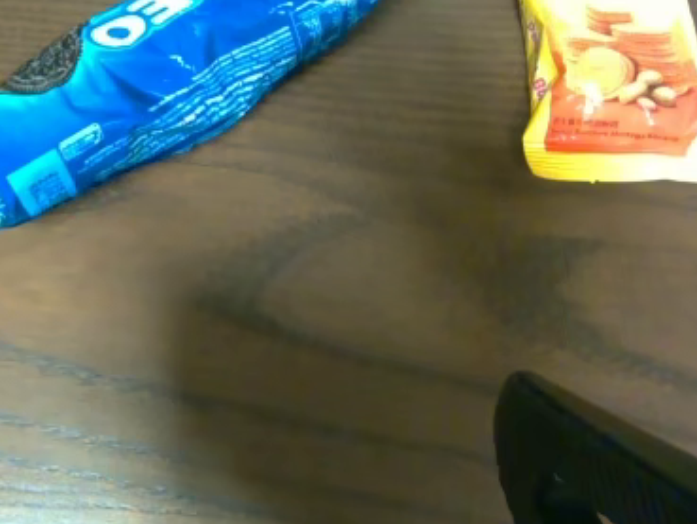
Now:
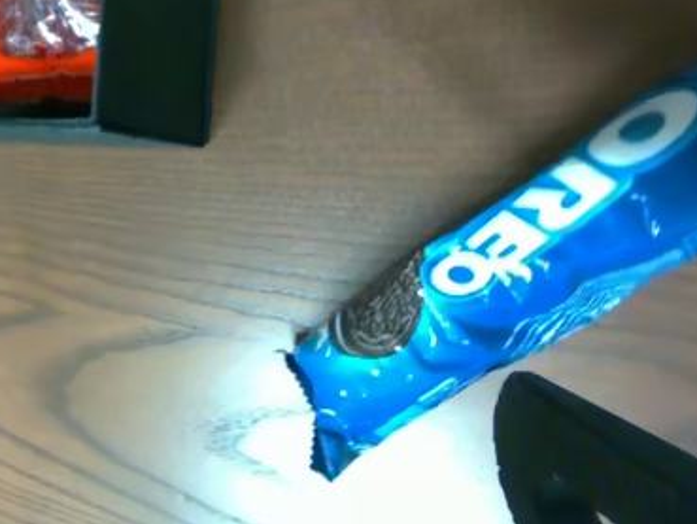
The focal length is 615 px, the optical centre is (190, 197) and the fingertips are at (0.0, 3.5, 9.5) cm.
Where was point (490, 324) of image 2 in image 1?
[137, 84]
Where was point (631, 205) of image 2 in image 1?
out of view
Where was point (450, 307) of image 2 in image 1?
[104, 55]
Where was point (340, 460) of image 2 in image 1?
out of view
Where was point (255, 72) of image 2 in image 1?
out of view
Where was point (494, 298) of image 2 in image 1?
[143, 49]
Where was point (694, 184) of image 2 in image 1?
out of view
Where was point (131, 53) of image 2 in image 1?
out of view
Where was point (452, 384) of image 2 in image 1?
[95, 135]
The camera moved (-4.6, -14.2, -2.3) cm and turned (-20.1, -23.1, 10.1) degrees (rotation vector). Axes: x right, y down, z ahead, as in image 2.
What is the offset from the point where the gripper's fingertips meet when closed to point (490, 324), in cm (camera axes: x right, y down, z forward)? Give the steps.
Same point in image 1: (137, 84)
Lens distortion: small
Corrected for the turn = (137, 84) rotated by (20.1, 23.1, -10.1) degrees = (359, -189)
Shift in y = -189 - 324 = -513 px
Pixels from centre = -189 - 197 = -386 px
Depth = (focal length * move down - pixels from centre * move ahead) / shift = (615 * (-14.2) - (-386) * (-2.3)) / (-513) = (-8733 - 887.8) / (-513) = -9620.8 / (-513) = 18.8 cm
Right of the camera = (x - centre x) * depth / focal length = (490 - 190) * 18.8 / 615 = 9.2 cm
Down from the camera = (y - centre y) * depth / focal length = (324 - 197) * 18.8 / 615 = 3.9 cm
From the fingertips = (right, down, depth) - fingertips = (9.2, 3.9, 18.8) - (0.0, 3.5, 9.5) = (9.2, 0.4, 9.3) cm
Between the fingers? no
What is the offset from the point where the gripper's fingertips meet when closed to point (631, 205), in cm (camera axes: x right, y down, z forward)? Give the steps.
Same point in image 1: out of view, so can't triangulate
Depth by eye ~ 16.4 cm
Right of the camera = (x - centre x) * depth / focal length = (631 - 190) * 16.4 / 615 = 11.8 cm
Down from the camera = (y - centre y) * depth / focal length = (205 - 197) * 16.4 / 615 = 0.2 cm
From the fingertips = (right, down, depth) - fingertips = (11.8, 0.2, 16.4) - (0.0, 3.5, 9.5) = (11.8, -3.3, 6.9) cm
Between the fingers? no
